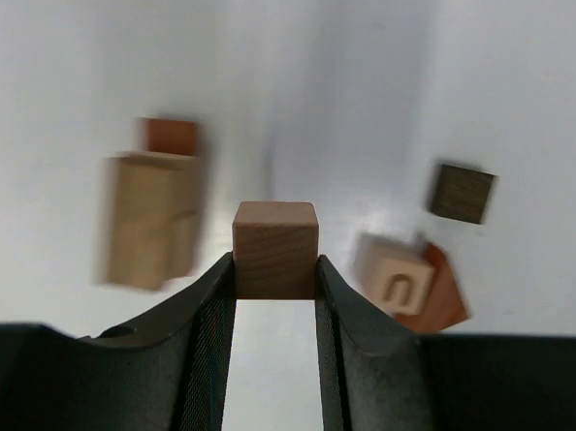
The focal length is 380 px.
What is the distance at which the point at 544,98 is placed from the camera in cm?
21.8

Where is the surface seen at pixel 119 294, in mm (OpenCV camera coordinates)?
(-107, 51, 241)

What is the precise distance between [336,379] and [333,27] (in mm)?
194

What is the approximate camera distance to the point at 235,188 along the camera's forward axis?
0.749 ft

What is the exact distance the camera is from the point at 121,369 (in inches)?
1.94

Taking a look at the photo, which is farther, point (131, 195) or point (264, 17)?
point (264, 17)

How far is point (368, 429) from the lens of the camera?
0.060 m

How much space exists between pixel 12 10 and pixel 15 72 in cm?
3.2

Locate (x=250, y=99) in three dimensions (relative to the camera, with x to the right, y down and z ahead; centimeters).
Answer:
(-2.1, -6.7, 21.8)

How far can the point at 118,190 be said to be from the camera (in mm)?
167

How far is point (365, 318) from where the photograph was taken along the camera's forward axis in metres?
0.085

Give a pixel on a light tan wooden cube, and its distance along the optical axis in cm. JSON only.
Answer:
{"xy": [274, 248], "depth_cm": 13.5}

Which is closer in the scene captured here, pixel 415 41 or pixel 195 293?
pixel 195 293

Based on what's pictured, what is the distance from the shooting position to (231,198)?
0.229 metres

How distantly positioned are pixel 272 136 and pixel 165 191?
3.12 inches

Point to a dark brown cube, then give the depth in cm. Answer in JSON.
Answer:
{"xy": [462, 192], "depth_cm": 21.4}

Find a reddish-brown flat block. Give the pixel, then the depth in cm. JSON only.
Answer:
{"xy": [444, 299], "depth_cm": 21.1}

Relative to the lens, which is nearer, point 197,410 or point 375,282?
point 197,410

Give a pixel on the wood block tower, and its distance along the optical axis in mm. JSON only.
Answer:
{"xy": [151, 214], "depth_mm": 170}

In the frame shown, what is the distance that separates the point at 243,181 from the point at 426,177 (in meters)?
0.109

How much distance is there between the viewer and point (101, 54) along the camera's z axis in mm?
214
